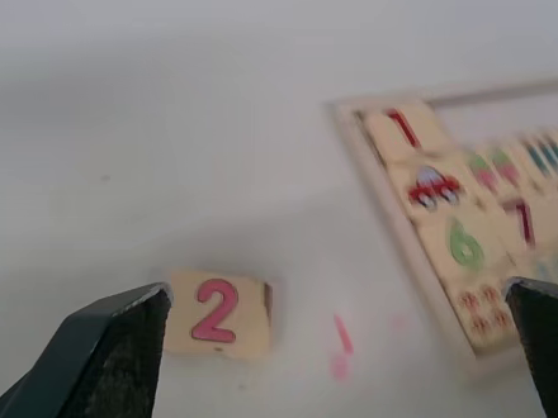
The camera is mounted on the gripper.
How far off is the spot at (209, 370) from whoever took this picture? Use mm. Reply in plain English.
Looking through the camera, the spot at (209, 370) is about 156 mm away.

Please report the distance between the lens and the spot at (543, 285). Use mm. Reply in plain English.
From where the picture was taken, the spot at (543, 285) is about 90 mm away.

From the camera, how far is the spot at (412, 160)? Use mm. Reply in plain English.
Measured from the camera, the spot at (412, 160) is 213 mm away.

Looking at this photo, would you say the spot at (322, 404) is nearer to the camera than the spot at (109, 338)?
No.

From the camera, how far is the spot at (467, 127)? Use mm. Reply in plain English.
From where the picture was taken, the spot at (467, 127) is about 236 mm away.

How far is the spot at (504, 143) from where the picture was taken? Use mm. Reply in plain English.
Seen from the camera, the spot at (504, 143) lies at a depth of 236 mm.

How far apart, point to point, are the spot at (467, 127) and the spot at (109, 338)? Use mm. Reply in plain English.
The real-world distance between the spot at (467, 127) and the spot at (109, 338) is approximately 208 mm.

